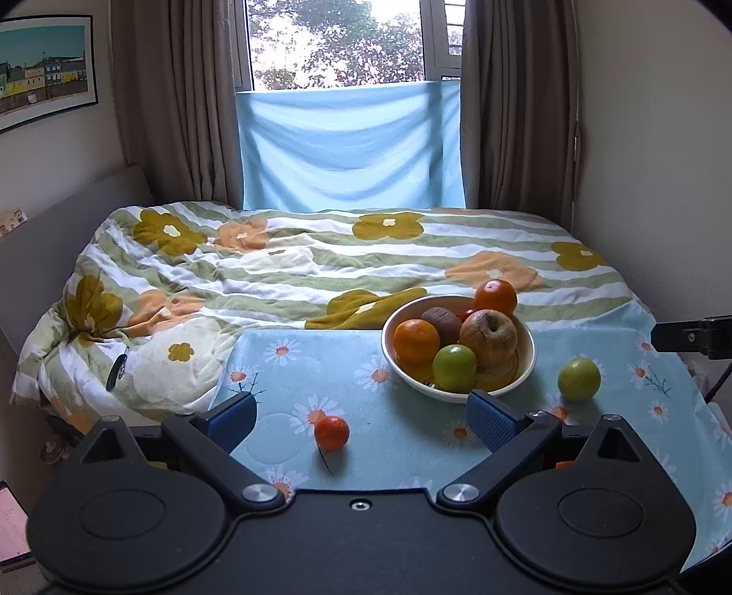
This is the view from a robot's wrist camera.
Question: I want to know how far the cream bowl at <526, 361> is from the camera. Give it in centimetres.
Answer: 38.7

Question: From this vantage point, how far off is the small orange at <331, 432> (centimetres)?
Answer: 32.9

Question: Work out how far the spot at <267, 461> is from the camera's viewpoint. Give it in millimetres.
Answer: 330

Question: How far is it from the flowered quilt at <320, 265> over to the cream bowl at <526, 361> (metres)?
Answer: 0.793

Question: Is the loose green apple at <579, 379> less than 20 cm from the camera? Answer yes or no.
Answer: No.

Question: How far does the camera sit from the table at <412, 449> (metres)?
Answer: 0.334

